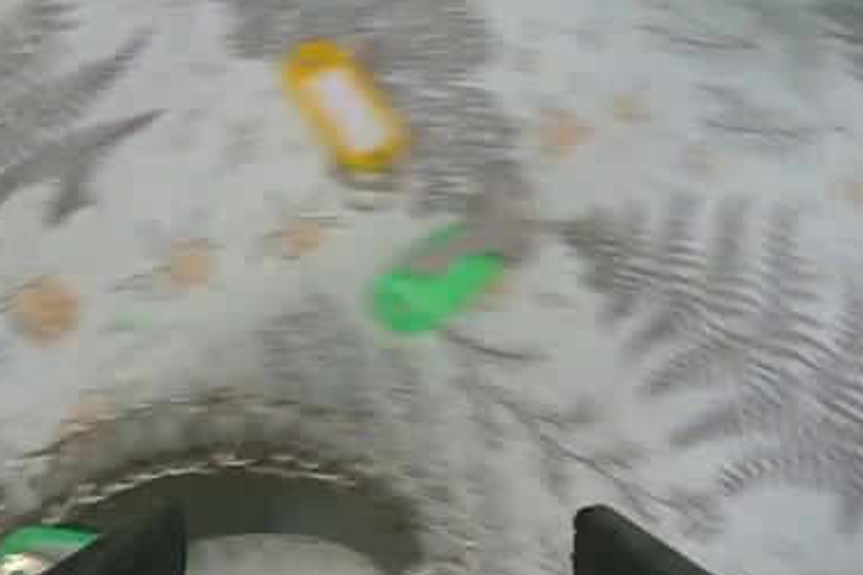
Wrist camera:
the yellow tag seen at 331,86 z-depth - 11.1 inches.
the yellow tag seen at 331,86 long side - 2.0 inches.
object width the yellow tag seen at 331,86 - 0.9 inches.
